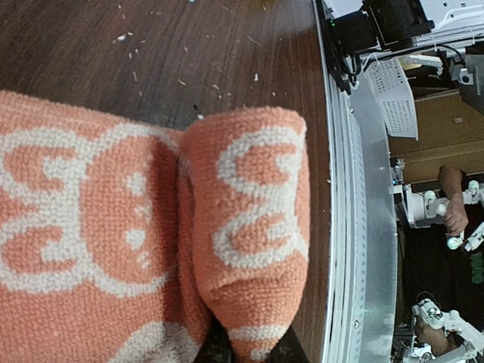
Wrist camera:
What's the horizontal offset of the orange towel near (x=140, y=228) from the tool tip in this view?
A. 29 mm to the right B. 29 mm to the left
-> B. 29 mm to the left
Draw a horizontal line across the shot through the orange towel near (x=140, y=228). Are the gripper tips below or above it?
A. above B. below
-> B. below
